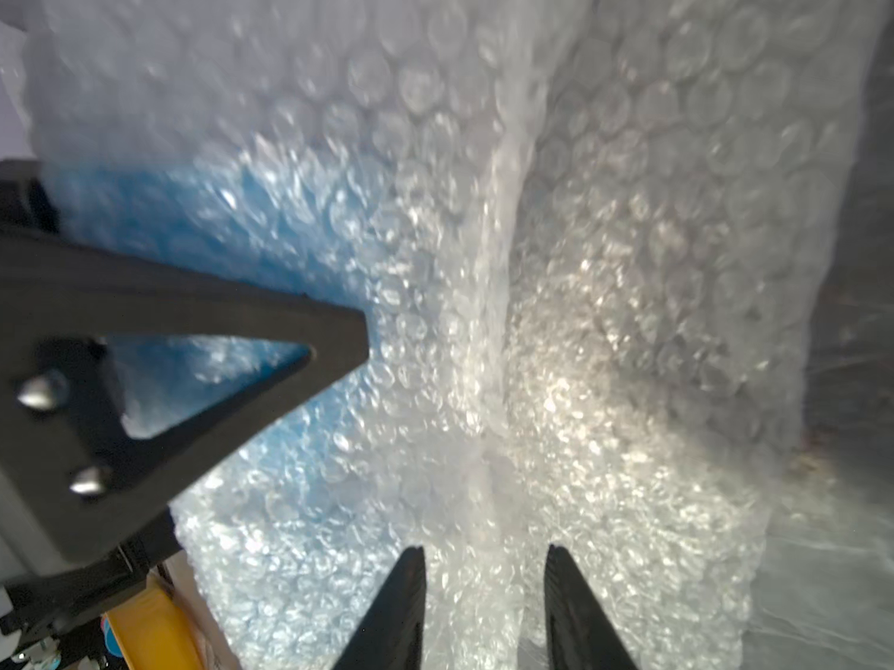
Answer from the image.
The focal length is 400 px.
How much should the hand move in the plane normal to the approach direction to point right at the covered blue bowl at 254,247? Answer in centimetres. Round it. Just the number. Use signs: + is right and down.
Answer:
(-6, -6)
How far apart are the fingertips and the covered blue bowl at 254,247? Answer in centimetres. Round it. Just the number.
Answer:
9
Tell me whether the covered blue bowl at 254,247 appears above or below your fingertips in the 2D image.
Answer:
above
